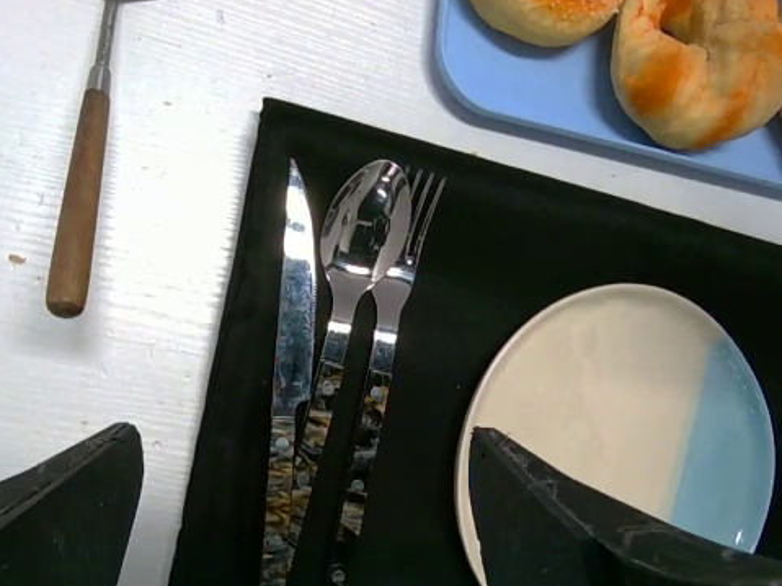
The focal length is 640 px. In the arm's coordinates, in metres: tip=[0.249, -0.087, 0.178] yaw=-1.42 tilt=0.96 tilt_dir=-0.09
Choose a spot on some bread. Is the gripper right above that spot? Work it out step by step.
Bread: at (542, 7)
Where the gripper would land: (211, 417)
Error right in the picture ≈ 0.163 m
Error up in the picture ≈ 0.208 m
Picture right, in the arm's axes = (cos(yaw), sin(yaw)) = (cos(-1.42), sin(-1.42)) = (0.150, -0.989)
Picture up, in the arm's axes = (-sin(yaw), cos(yaw)) = (0.989, 0.150)
Move = error right · picture right + error up · picture up = 0.163 · (0.150, -0.989) + 0.208 · (0.989, 0.150) = (0.230, -0.130) m
New position = tip + move = (0.249, -0.087) + (0.230, -0.130) = (0.479, -0.217) m
Distance to move = √(0.230² + (-0.130)²) = 0.264 m
Lined up (within 0.02 m)? 0.264 ≥ 0.02, so no
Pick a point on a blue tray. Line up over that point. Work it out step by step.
Blue tray: at (510, 80)
Where the gripper would land: (211, 417)
Error right in the picture ≈ 0.163 m
Error up in the picture ≈ 0.184 m
Picture right, in the arm's axes = (cos(yaw), sin(yaw)) = (cos(-1.42), sin(-1.42)) = (0.150, -0.989)
Picture up, in the arm's axes = (-sin(yaw), cos(yaw)) = (0.989, 0.150)
Move = error right · picture right + error up · picture up = 0.163 · (0.150, -0.989) + 0.184 · (0.989, 0.150) = (0.206, -0.134) m
New position = tip + move = (0.249, -0.087) + (0.206, -0.134) = (0.455, -0.221) m
Distance to move = √(0.206² + (-0.134)²) = 0.246 m
Lined up before the move (within 0.02 m)? 0.246 ≥ 0.02, so no
